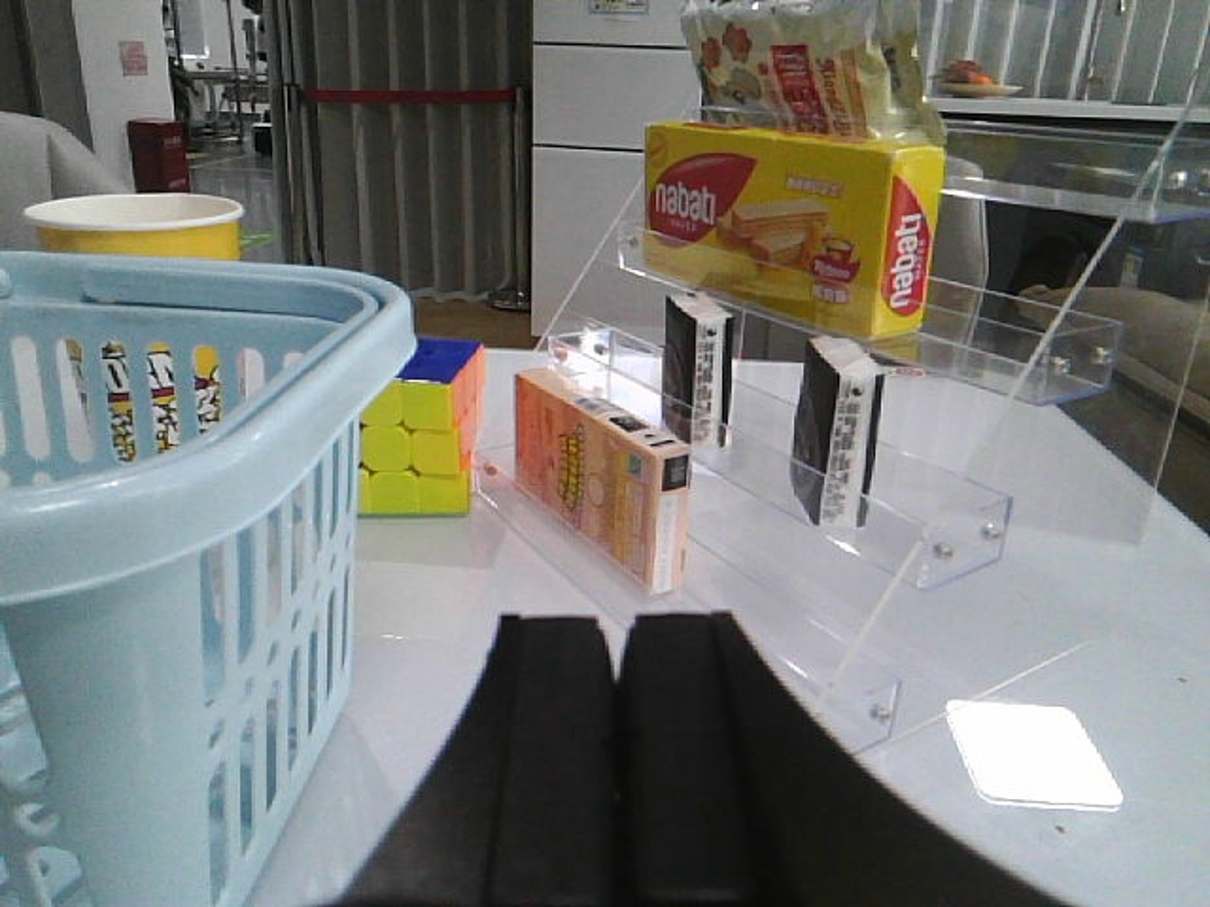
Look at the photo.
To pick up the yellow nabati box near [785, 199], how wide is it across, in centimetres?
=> Something like 9.1 cm.
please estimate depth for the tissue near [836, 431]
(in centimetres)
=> Roughly 40.9 cm from the viewpoint.
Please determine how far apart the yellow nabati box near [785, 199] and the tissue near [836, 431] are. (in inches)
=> Approximately 5.5 in.
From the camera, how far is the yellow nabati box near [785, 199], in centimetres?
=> It's roughly 48.1 cm from the lens.
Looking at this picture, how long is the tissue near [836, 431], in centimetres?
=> Estimated 8.3 cm.
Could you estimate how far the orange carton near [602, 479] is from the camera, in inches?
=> It's roughly 20.2 in from the lens.
